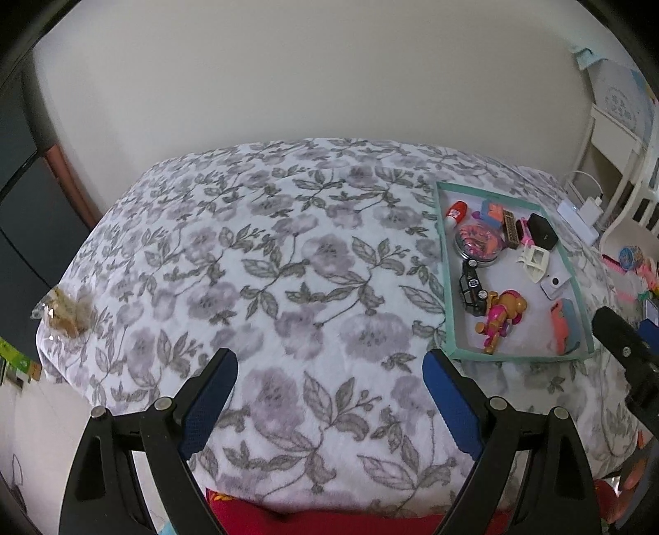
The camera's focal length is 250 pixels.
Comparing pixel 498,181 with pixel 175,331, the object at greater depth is pixel 498,181.
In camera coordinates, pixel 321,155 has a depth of fifty centimetres.
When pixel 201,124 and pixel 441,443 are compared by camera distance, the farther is pixel 201,124.
